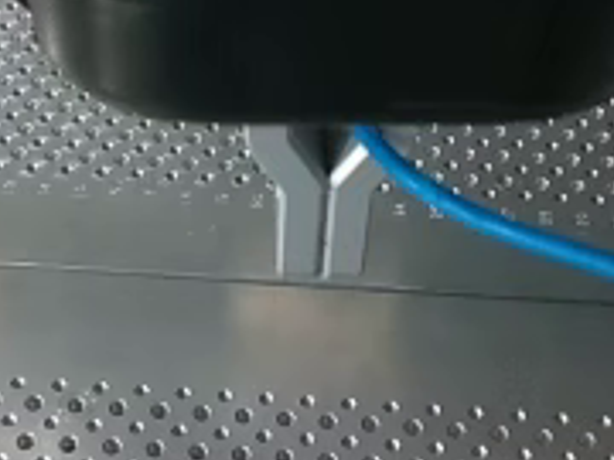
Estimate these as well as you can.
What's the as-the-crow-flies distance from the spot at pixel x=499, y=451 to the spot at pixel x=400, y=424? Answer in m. around 0.046 m
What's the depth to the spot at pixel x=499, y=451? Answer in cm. around 49.0 cm
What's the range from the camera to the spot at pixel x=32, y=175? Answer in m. around 0.577 m
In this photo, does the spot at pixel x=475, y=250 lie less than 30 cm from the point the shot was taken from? no
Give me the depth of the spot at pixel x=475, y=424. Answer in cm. around 49.9 cm
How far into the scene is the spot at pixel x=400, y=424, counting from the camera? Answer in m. around 0.495 m
